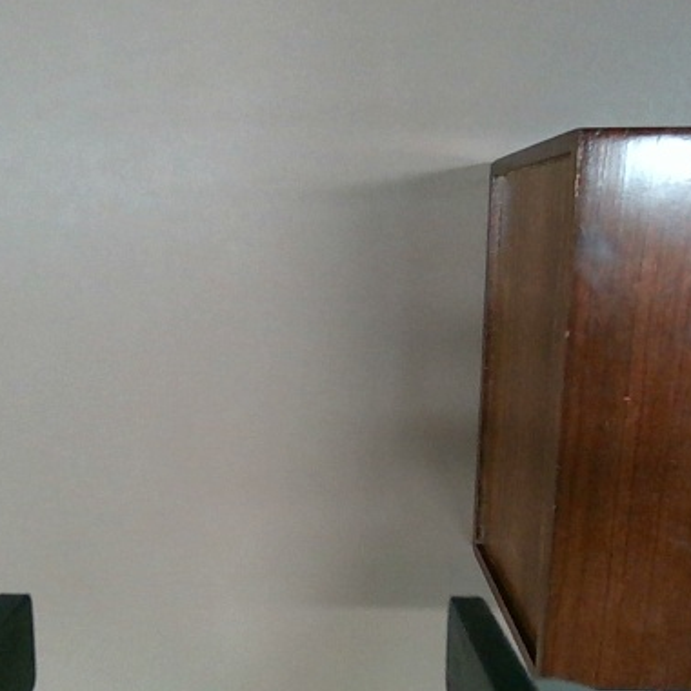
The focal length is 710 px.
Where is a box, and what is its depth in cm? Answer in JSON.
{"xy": [679, 397], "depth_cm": 40.4}
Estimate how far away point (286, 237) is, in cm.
60.9
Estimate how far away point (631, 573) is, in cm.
42.5
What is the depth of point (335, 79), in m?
0.581
